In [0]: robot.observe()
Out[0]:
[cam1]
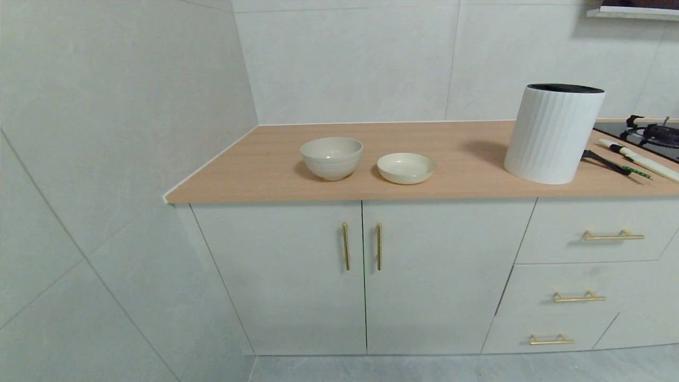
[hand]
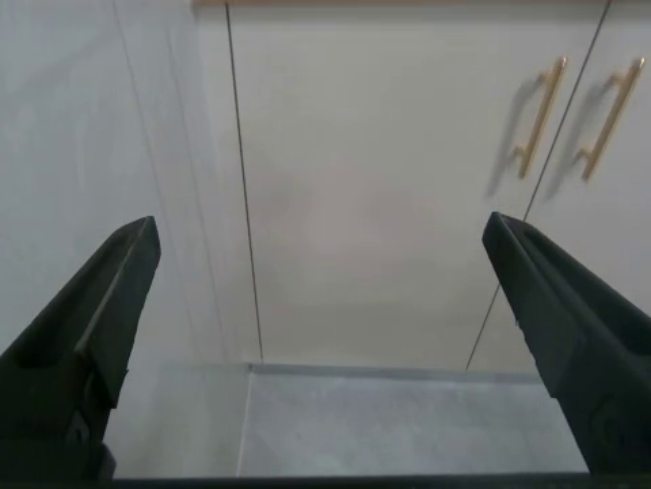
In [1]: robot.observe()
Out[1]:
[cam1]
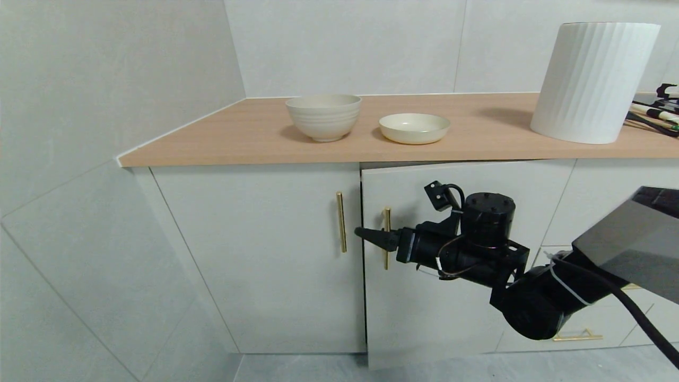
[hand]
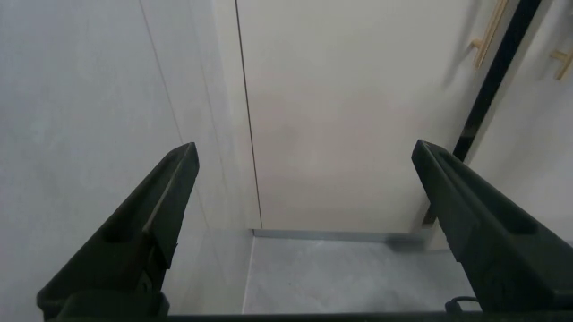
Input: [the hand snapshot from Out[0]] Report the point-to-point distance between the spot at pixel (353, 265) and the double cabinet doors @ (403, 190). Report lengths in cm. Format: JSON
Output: {"answer_cm": 14.8}
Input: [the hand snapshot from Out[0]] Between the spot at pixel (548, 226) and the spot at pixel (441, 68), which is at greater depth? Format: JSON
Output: {"answer": "spot at pixel (548, 226)"}
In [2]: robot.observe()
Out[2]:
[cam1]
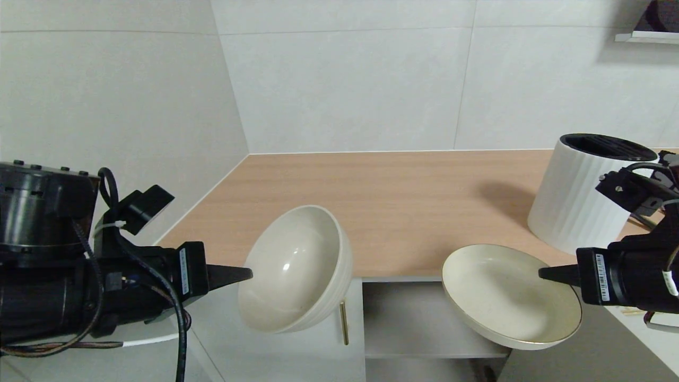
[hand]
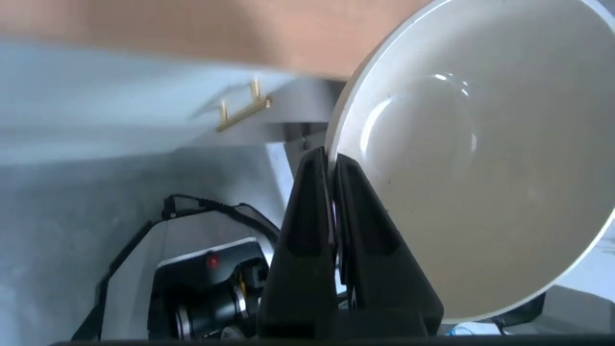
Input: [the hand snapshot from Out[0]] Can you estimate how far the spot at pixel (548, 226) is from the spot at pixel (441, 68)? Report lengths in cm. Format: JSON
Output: {"answer_cm": 29.4}
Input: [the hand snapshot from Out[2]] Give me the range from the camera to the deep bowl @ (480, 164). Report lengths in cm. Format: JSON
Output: {"answer_cm": 16.8}
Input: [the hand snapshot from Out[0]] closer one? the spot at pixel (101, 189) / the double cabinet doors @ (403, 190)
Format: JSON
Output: {"answer": "spot at pixel (101, 189)"}
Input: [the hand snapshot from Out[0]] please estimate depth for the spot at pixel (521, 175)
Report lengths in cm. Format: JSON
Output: {"answer_cm": 58.3}
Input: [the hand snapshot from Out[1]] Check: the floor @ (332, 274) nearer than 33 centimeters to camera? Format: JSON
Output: {"answer": false}
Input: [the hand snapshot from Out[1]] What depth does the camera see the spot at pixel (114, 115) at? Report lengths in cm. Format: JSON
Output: {"answer_cm": 19.0}
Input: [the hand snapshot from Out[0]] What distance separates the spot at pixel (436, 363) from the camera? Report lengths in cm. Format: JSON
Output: {"answer_cm": 85.4}
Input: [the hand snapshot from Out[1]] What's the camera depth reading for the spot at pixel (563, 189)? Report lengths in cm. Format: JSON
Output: {"answer_cm": 61.0}
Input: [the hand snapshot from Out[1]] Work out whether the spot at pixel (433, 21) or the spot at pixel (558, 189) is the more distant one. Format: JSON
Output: {"answer": "spot at pixel (558, 189)"}
